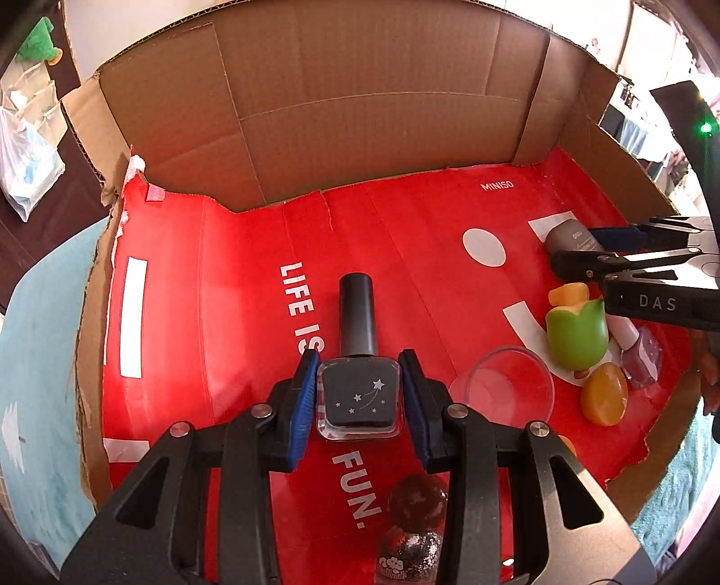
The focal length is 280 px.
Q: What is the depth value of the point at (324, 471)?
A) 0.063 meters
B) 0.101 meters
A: B) 0.101 meters
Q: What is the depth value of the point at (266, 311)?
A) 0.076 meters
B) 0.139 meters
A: B) 0.139 meters
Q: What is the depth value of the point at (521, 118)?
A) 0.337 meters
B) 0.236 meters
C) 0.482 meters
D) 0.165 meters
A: D) 0.165 meters
